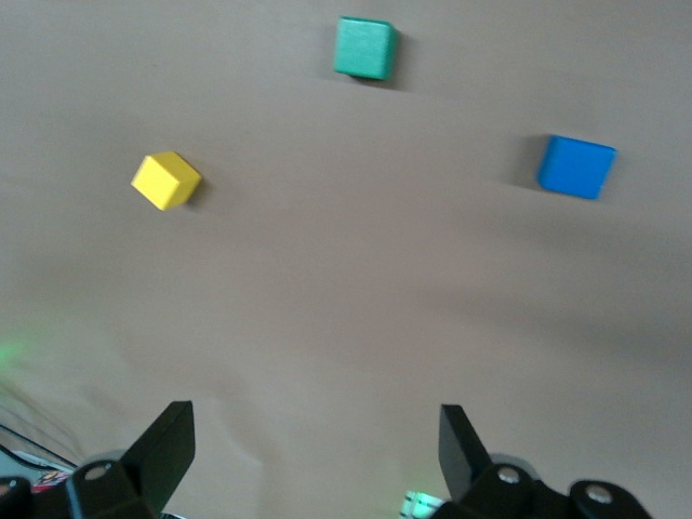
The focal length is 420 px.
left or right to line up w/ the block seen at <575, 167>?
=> right
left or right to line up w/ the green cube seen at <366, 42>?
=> right
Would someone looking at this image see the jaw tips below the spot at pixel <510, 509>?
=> no
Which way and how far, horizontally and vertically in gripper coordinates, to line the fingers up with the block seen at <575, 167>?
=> right: 0.228 metres / up: 0.121 metres
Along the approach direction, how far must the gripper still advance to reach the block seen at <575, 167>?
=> 0.243 metres
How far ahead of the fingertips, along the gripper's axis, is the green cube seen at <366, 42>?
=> 0.263 metres
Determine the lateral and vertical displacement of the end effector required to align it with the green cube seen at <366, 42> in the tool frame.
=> right: 0.030 metres / up: 0.240 metres
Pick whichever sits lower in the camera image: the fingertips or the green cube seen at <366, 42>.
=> the fingertips
